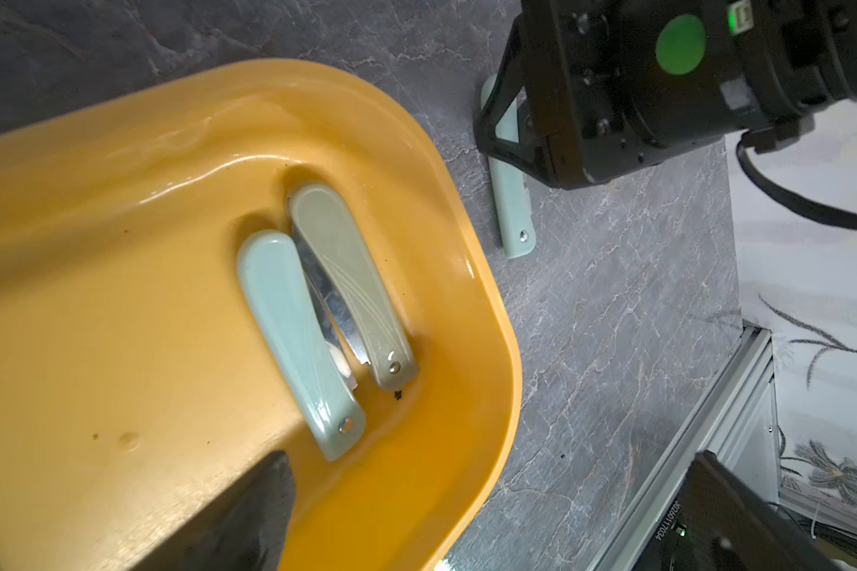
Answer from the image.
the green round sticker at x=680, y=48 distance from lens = 11.8cm
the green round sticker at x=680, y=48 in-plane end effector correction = 5.8cm to the right and 8.3cm up
